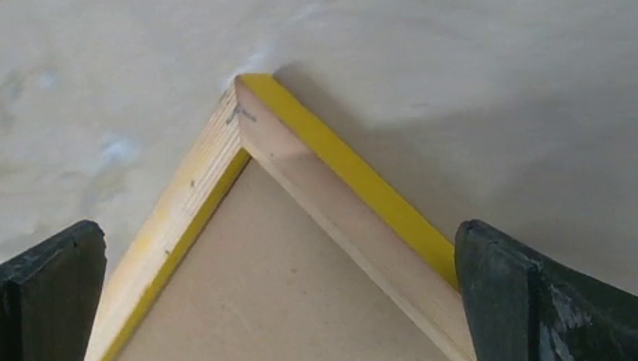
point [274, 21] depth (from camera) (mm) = 184
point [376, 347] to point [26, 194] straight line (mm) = 174
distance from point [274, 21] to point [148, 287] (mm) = 103
